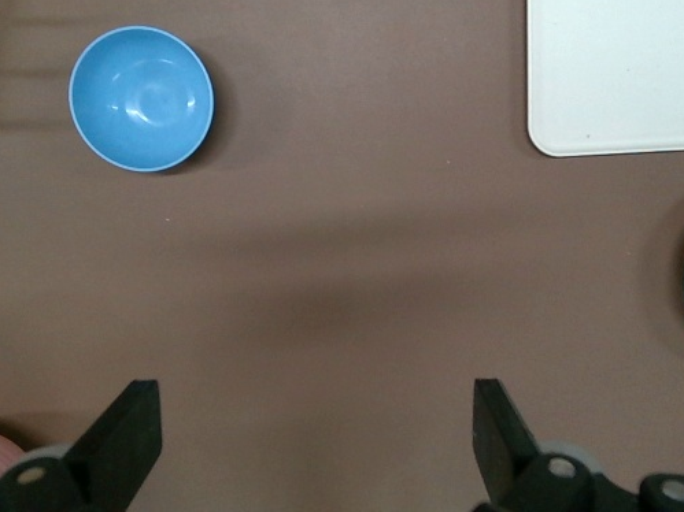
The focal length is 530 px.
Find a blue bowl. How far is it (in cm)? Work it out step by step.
Position in the image: (139, 91)
Edge pixels: (69, 98), (213, 98)
Size in the image = 213 − 69 = 144 px
Physical size ≈ 13.0 cm
Distance = focal length × physical size ÷ size in the image = 530 × 13.0 ÷ 144 = 47.8 cm
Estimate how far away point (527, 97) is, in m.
0.547
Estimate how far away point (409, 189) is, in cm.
55.8
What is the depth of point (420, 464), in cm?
59.9
